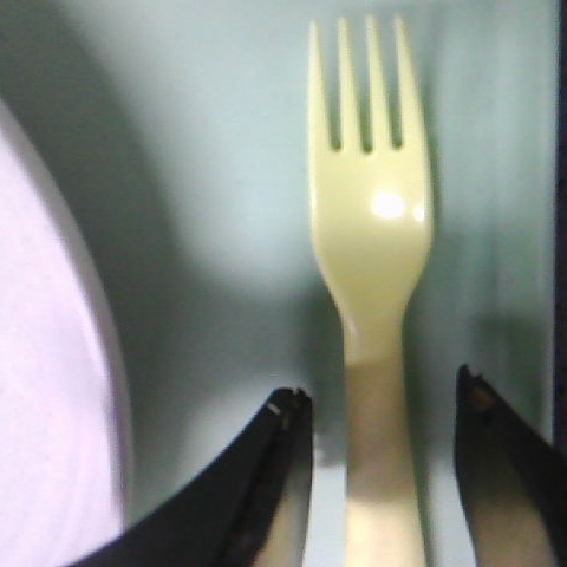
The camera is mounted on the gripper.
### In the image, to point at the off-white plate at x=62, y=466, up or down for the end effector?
down

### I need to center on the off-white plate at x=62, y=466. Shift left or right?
left

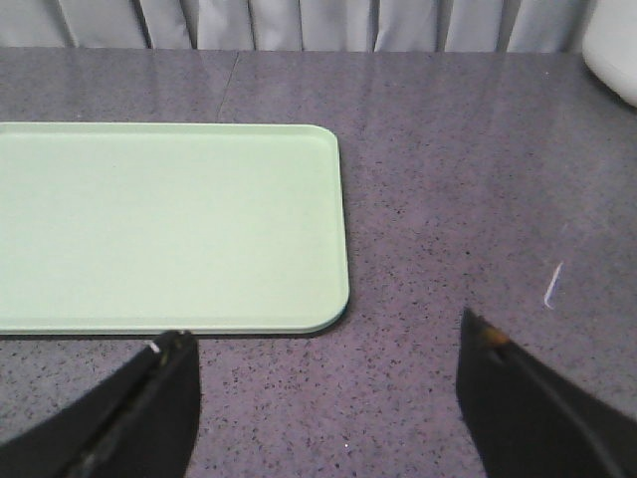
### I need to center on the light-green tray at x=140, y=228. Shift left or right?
left

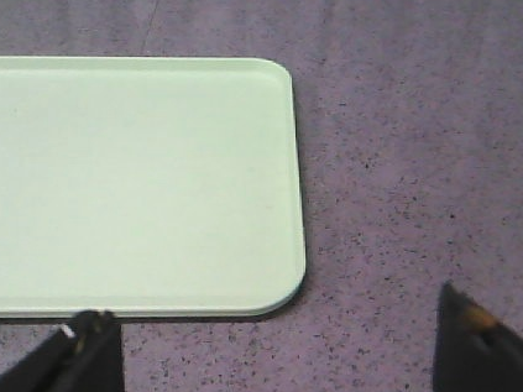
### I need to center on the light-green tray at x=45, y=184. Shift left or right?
left

